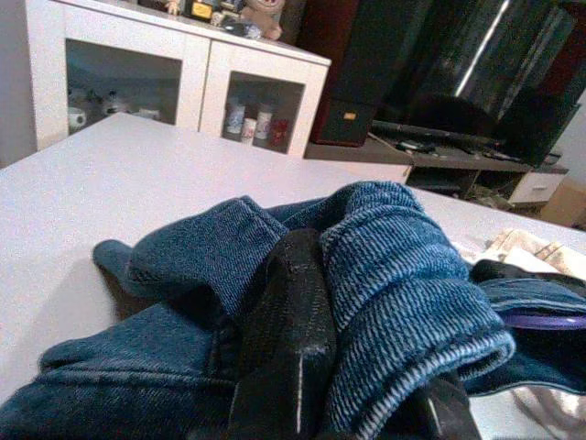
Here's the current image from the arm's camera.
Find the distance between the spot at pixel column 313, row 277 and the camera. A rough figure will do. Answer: 3 inches.
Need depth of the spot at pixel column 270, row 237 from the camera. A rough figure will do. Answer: 4 inches.
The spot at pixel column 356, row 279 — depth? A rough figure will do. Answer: 3 inches.
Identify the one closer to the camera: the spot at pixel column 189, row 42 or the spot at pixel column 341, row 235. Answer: The spot at pixel column 341, row 235.
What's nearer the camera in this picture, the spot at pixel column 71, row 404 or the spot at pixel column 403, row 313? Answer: The spot at pixel column 403, row 313.
